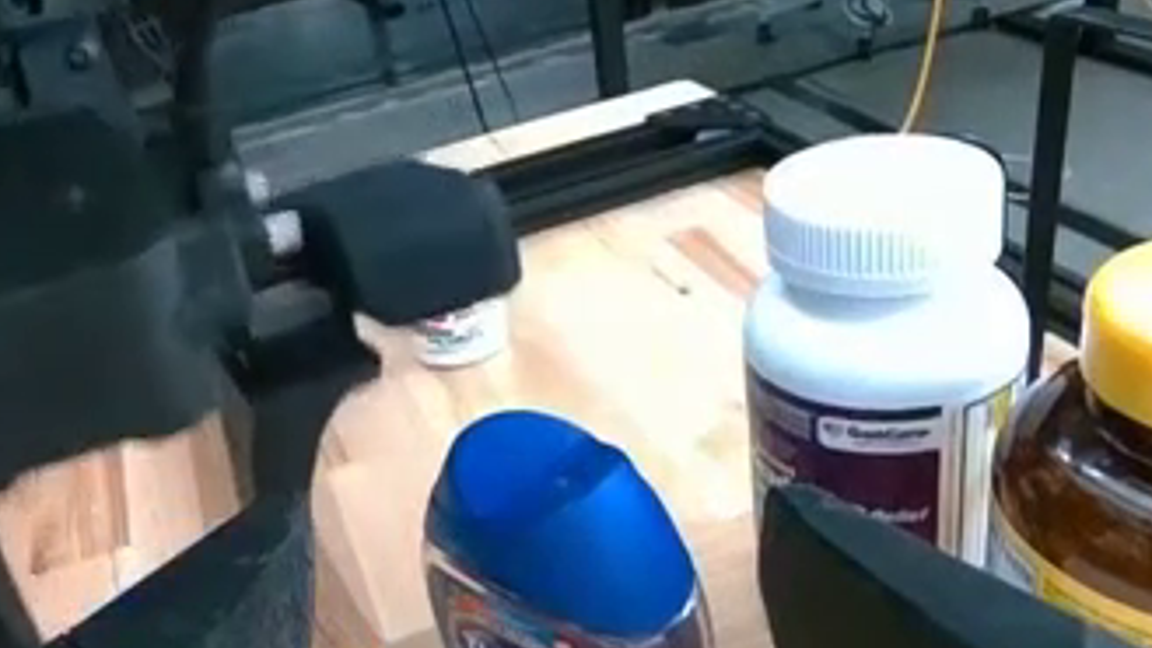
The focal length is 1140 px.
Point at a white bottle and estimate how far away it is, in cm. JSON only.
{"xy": [891, 313], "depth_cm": 24.2}
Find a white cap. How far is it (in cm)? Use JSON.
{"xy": [884, 201], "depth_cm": 24.1}
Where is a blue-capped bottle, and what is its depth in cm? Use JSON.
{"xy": [561, 579], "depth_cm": 23.1}
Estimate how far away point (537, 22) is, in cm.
354.2
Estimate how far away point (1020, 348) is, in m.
0.247
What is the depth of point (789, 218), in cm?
24.7
